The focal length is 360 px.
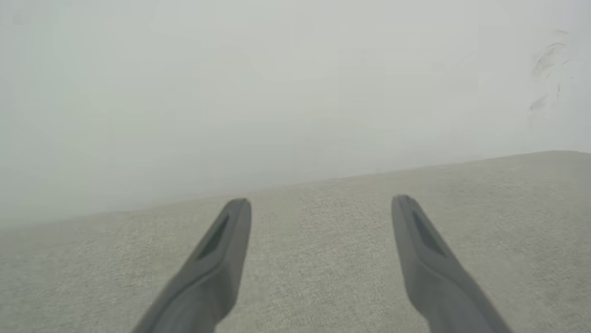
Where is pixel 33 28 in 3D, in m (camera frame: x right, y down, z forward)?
(-0.299, -0.158, 0.437)

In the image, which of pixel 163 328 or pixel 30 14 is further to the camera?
pixel 30 14

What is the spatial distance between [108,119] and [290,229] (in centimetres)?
31.7

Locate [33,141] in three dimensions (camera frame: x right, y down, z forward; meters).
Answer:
(-0.334, -0.031, 0.487)

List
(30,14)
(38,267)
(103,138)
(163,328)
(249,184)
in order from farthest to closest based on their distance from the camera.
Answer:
(249,184) → (103,138) → (30,14) → (38,267) → (163,328)

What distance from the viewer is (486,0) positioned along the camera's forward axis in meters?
0.562

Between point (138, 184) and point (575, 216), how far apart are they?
1.850ft

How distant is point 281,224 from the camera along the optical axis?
34.0 cm

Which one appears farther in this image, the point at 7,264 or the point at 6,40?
the point at 6,40

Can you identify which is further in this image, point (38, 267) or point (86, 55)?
point (86, 55)

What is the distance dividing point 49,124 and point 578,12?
2.911 ft

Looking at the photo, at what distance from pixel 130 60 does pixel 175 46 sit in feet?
0.189

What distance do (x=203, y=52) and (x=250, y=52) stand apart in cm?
6.1

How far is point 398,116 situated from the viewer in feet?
2.012

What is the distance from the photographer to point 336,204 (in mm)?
371

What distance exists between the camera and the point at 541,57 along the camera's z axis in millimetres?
636

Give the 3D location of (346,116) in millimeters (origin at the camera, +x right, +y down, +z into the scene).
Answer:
(85, -84, 587)

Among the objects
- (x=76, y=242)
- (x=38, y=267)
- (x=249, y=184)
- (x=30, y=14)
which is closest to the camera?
(x=38, y=267)

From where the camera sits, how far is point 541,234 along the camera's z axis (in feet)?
1.020

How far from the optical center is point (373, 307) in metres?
0.241

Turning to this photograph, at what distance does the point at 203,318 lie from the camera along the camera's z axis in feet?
0.244

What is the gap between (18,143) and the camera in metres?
0.485

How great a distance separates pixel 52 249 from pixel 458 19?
62.0 cm
